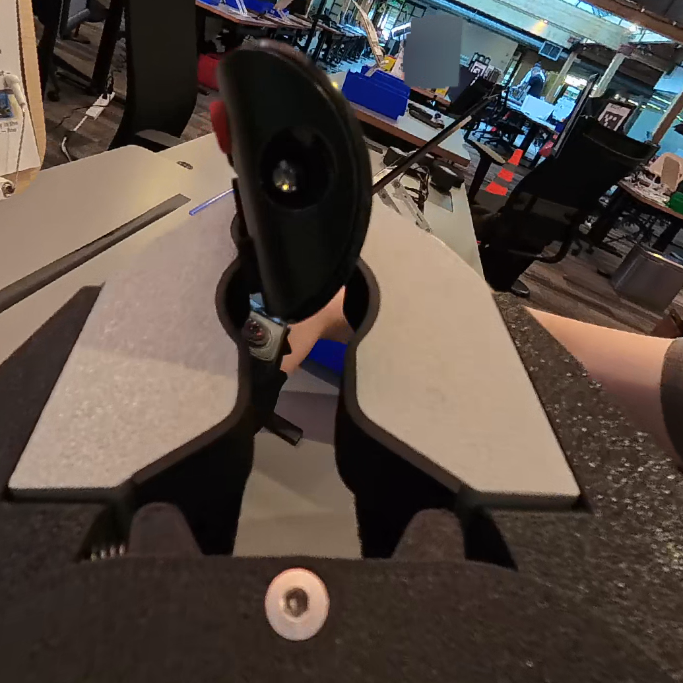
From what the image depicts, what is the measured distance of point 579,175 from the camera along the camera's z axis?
7.053 ft

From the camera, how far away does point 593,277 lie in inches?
175.29

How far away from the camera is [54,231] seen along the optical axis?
608 millimetres

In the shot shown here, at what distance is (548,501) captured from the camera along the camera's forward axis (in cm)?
7.0

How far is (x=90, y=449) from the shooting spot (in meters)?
0.07

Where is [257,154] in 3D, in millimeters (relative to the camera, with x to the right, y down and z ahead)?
(-13, -30, 78)

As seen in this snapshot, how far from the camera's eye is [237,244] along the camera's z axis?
0.334 ft

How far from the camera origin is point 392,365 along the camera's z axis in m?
0.08

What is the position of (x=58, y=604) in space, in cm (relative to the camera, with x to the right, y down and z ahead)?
(-2.6, 2.3, 5.3)

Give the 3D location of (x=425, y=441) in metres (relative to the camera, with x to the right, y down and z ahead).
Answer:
(0.010, 0.011, 0.074)

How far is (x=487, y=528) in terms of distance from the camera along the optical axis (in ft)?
0.23

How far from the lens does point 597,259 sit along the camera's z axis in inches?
198.62
